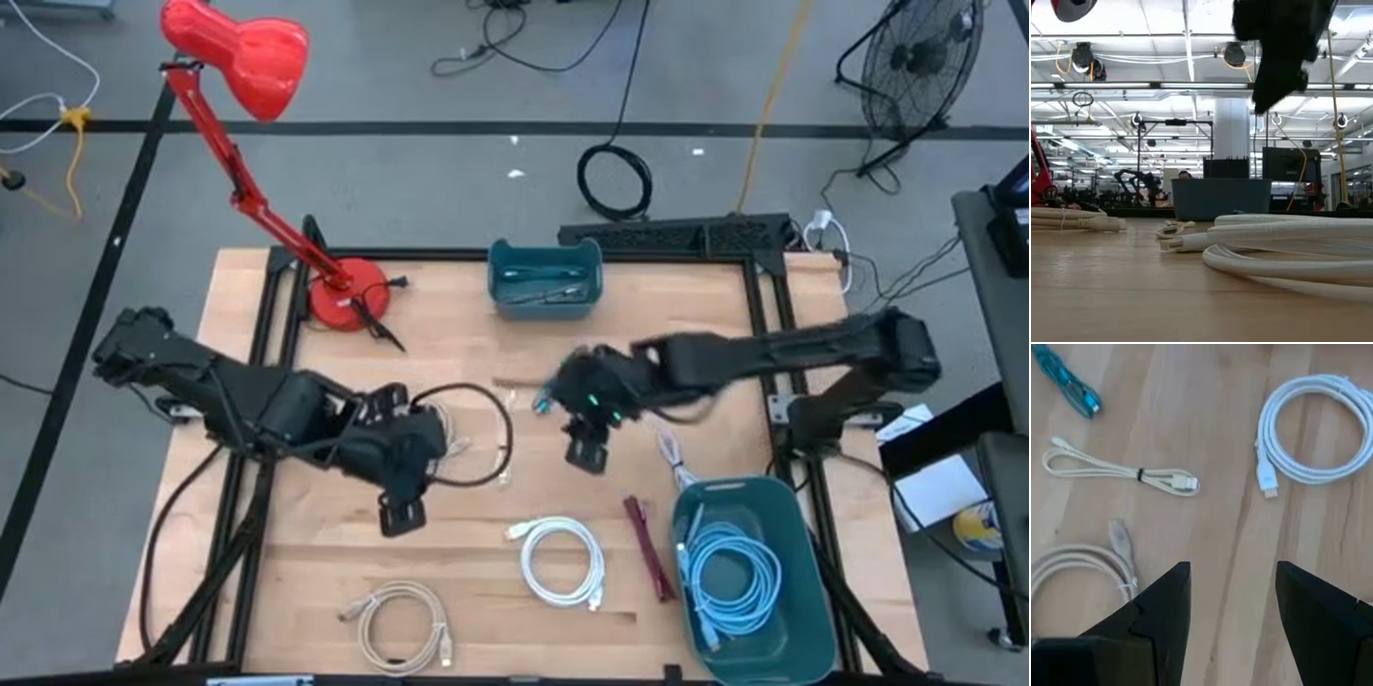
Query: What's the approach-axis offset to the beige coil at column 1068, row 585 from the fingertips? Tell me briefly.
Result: Still 7.1 inches.
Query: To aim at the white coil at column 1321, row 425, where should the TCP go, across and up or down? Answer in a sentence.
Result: Move 5.0 inches to the right and 1.4 inches up to align with the white coil at column 1321, row 425.
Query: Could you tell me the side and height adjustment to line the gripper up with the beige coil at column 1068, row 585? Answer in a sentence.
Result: Move 6.0 inches to the left and 4.8 inches down to align with the beige coil at column 1068, row 585.
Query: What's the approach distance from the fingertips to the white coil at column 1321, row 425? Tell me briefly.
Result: 10.9 inches or so.
